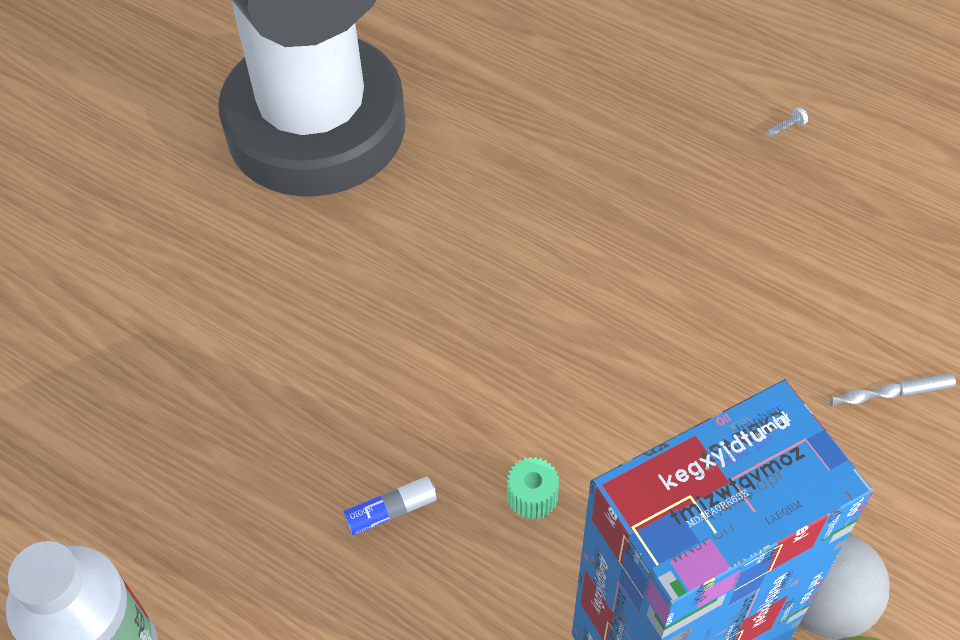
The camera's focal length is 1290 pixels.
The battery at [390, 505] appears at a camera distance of 69.5 cm.
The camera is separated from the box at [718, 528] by 50.0 cm.
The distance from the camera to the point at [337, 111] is 80.3 cm.
